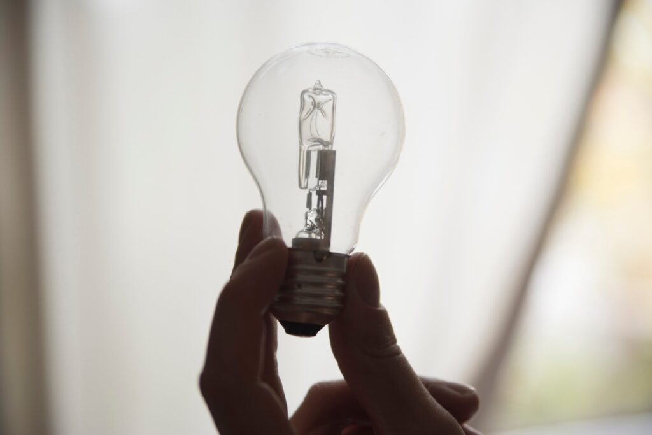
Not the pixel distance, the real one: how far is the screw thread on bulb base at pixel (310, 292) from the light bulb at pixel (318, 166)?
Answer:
approx. 5 cm
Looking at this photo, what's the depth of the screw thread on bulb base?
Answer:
approx. 29 cm
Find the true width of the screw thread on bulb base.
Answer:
approx. 3 cm
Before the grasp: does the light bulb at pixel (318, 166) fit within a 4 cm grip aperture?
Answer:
no
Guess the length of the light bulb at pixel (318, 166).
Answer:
approx. 10 cm
